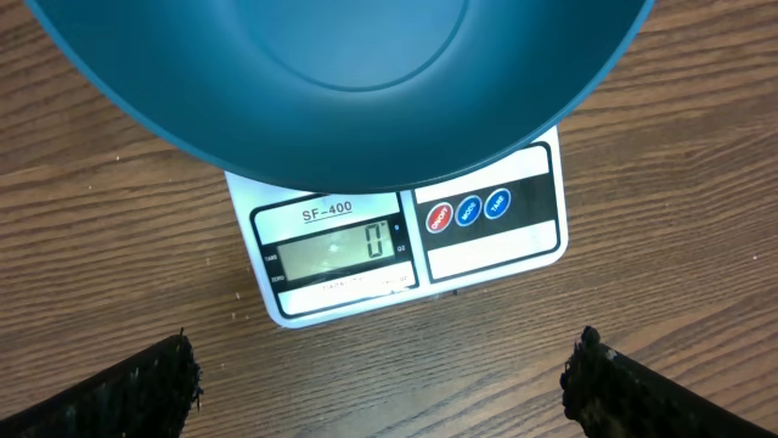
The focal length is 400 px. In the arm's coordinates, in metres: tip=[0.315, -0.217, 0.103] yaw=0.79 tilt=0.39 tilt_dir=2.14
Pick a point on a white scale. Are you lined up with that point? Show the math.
White scale: at (355, 253)
Where the gripper would land: (370, 275)
Gap right in the image ≈ -0.007 m
Gap up in the image ≈ 0.011 m
Image right, in the arm's axes = (cos(yaw), sin(yaw)) = (cos(0.79), sin(0.79)) = (0.704, 0.710)
Image up, in the arm's axes = (-sin(yaw), cos(yaw)) = (-0.710, 0.704)
Move = gap right × image right + gap up × image up = -0.007 × (0.704, 0.710) + 0.011 × (-0.710, 0.704) = (-0.013, 0.003) m
Goal = tip + move = (0.315, -0.217) + (-0.013, 0.003) = (0.302, -0.214) m
Distance to move = √((-0.013)² + 0.003²) = 0.013 m
Lined up (within 0.02 m)? 0.013 < 0.02, so yes
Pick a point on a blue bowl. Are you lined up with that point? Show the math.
Blue bowl: at (347, 96)
Where the gripper would land: (370, 275)
Gap right in the image ≈ -0.011 m
Gap up in the image ≈ 0.082 m
Image right, in the arm's axes = (cos(yaw), sin(yaw)) = (cos(0.79), sin(0.79)) = (0.704, 0.710)
Image up, in the arm's axes = (-sin(yaw), cos(yaw)) = (-0.710, 0.704)
Move = gap right × image right + gap up × image up = -0.011 × (0.704, 0.710) + 0.082 × (-0.710, 0.704) = (-0.066, 0.050) m
Goal = tip + move = (0.315, -0.217) + (-0.066, 0.050) = (0.249, -0.167) m
Distance to move = √((-0.066)² + 0.050²) = 0.083 m
Lined up (within 0.02 m)? 0.083 ≥ 0.02, so no
